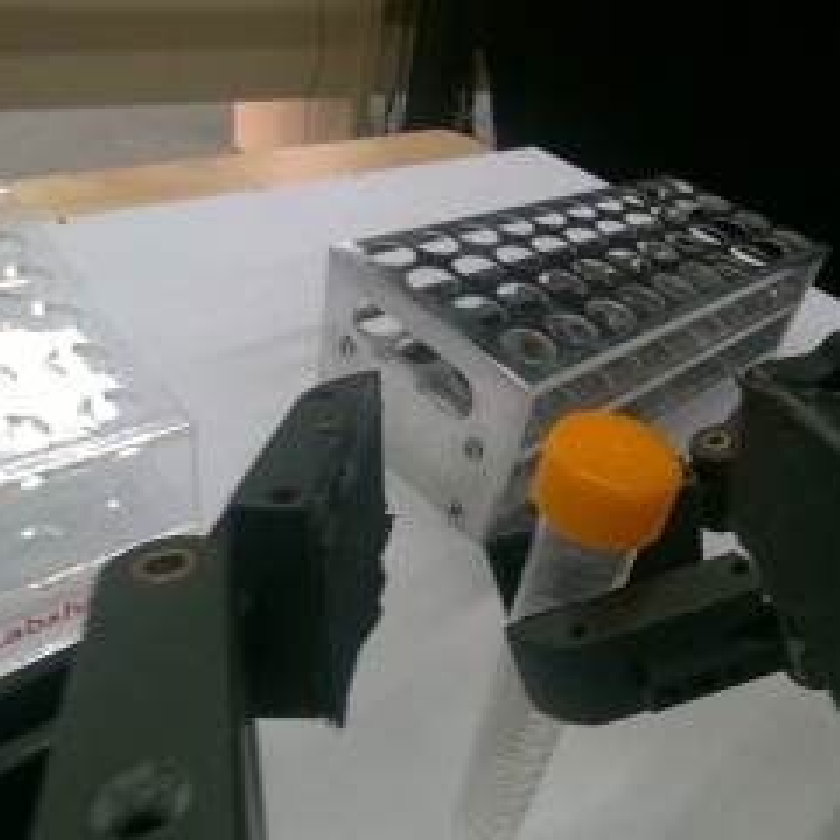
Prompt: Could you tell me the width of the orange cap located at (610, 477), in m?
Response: approx. 0.022 m

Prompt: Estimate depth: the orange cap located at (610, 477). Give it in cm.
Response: approx. 12.0 cm

